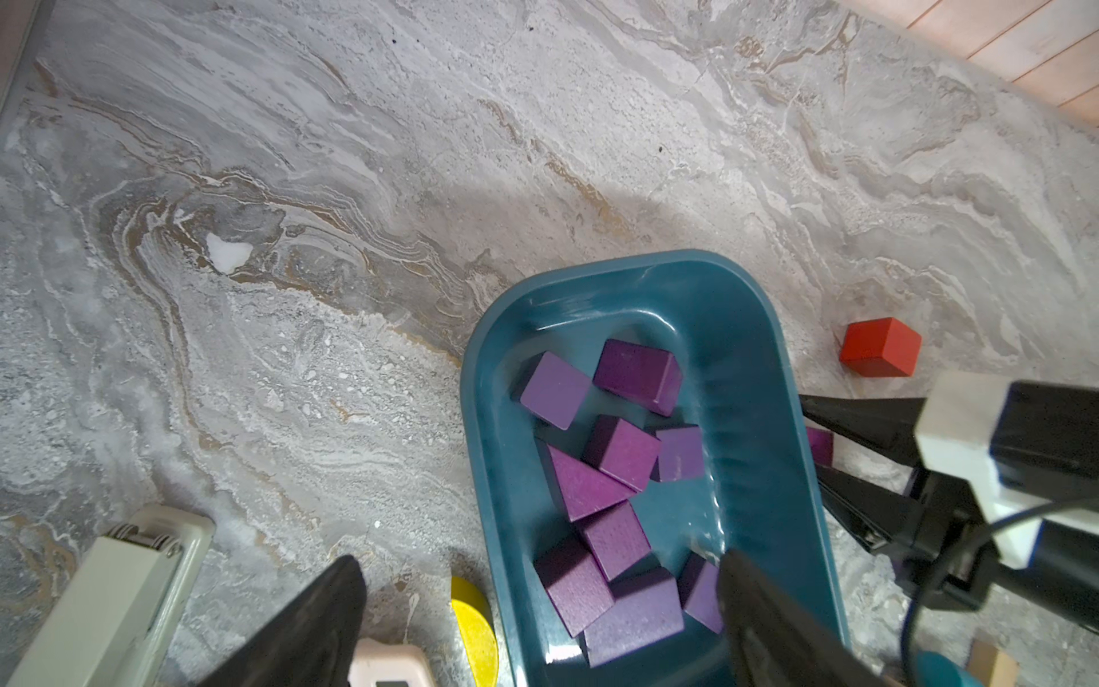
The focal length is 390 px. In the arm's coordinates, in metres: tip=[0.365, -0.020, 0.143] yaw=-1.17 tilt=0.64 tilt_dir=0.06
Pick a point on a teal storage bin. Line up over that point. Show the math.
Teal storage bin: at (476, 417)
Spot straight below the gripper: (502, 503)
Offset right in the image ≈ -0.011 m
Offset up in the image ≈ 0.032 m
Image right, in the arm's axes = (cos(yaw), sin(yaw)) = (cos(-1.17), sin(-1.17)) = (0.390, -0.921)
Image up, in the arm's axes = (-sin(yaw), cos(yaw)) = (0.921, 0.390)
Move = offset right * image right + offset up * image up = -0.011 * (0.390, -0.921) + 0.032 * (0.921, 0.390) = (0.025, 0.023) m
Target = tip + move = (0.365, -0.020) + (0.025, 0.023) = (0.390, 0.003) m
Distance to move = sqrt(0.025^2 + 0.023^2) = 0.034 m
Lined up already (within 0.02 m)? 0.034 >= 0.02, so no
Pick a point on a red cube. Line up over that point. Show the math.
Red cube: at (881, 356)
Spot straight below the gripper: (502, 503)
Offset right in the image ≈ 0.257 m
Offset up in the image ≈ 0.067 m
Image right, in the arm's axes = (cos(yaw), sin(yaw)) = (cos(-1.17), sin(-1.17)) = (0.390, -0.921)
Image up, in the arm's axes = (-sin(yaw), cos(yaw)) = (0.921, 0.390)
Move = offset right * image right + offset up * image up = 0.257 * (0.390, -0.921) + 0.067 * (0.921, 0.390) = (0.162, -0.211) m
Target = tip + move = (0.365, -0.020) + (0.162, -0.211) = (0.527, -0.231) m
Distance to move = sqrt(0.162^2 + (-0.211)^2) = 0.266 m
Lined up already (within 0.02 m)? 0.266 >= 0.02, so no
